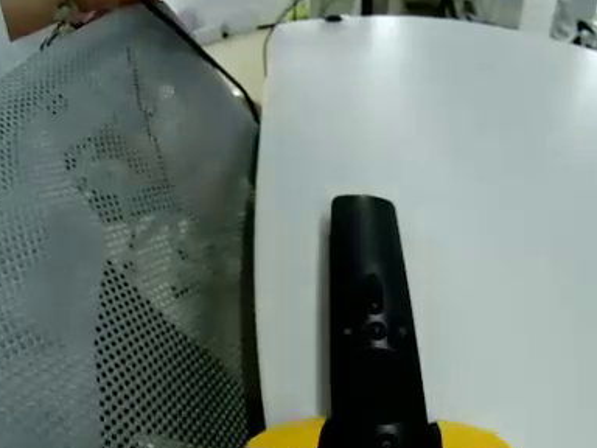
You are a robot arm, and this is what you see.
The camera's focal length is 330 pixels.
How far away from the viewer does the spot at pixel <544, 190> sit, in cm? about 18.8 centimeters
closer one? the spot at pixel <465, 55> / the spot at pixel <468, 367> the spot at pixel <468, 367>
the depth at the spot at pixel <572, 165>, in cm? about 20.6 centimeters
